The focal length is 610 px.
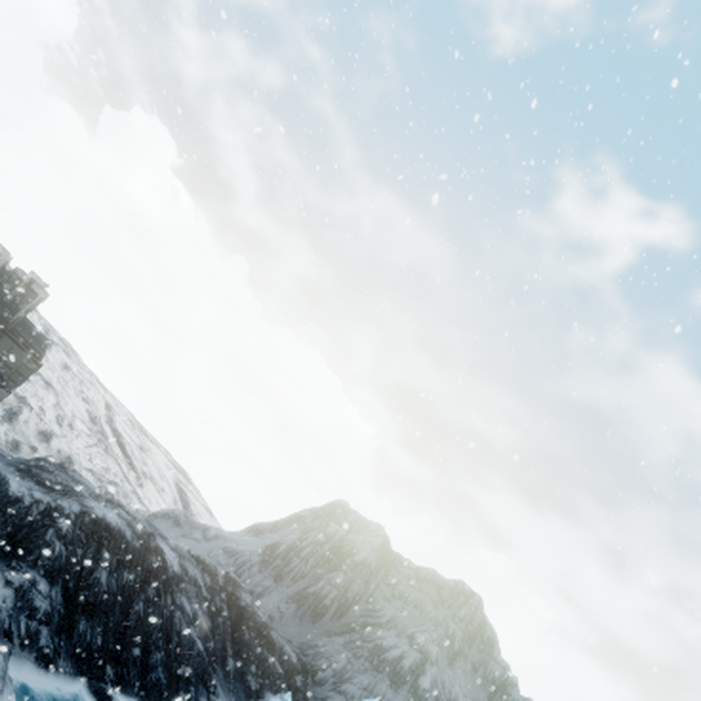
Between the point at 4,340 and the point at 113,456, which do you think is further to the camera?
the point at 113,456

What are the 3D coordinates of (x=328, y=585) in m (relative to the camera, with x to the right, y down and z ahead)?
(-1.34, 13.03, 32.89)

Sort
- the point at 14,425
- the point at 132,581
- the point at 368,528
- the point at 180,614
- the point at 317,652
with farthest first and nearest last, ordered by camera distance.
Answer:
1. the point at 368,528
2. the point at 317,652
3. the point at 14,425
4. the point at 180,614
5. the point at 132,581

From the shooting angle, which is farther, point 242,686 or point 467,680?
point 467,680

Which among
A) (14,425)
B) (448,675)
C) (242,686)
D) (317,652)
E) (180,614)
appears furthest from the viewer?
(448,675)

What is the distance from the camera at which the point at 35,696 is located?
35.5ft

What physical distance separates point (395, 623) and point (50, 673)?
24082 mm

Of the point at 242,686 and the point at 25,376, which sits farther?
the point at 25,376

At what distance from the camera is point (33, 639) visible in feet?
38.5

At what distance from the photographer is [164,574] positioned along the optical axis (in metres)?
18.5

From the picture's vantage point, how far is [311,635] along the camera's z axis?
30.4 meters

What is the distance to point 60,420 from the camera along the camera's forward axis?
114 ft

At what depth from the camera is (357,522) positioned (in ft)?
128

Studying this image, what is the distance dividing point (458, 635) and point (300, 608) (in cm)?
935

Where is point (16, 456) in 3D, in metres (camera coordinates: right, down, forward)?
(-13.64, 4.35, 23.17)

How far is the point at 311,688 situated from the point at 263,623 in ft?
14.1

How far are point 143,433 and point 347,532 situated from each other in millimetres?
33165

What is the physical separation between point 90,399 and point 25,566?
122 ft

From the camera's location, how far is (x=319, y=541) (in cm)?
3499

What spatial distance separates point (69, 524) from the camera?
1461 cm

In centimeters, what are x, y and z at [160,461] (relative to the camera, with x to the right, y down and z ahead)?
(-1978, 1169, 6059)

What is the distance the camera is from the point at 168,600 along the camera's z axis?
18.3 meters

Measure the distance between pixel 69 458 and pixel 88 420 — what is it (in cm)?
1441
